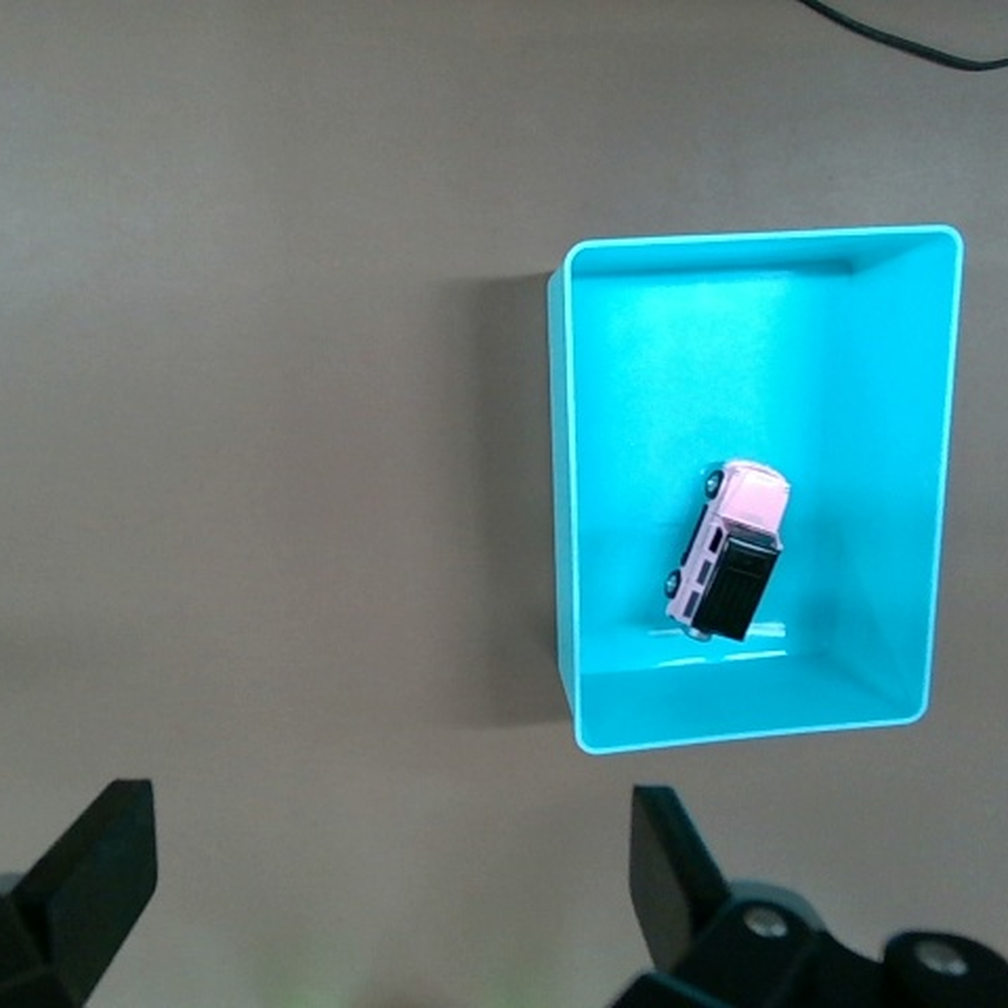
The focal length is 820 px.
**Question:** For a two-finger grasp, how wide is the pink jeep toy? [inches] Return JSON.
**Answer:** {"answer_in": 2.2}

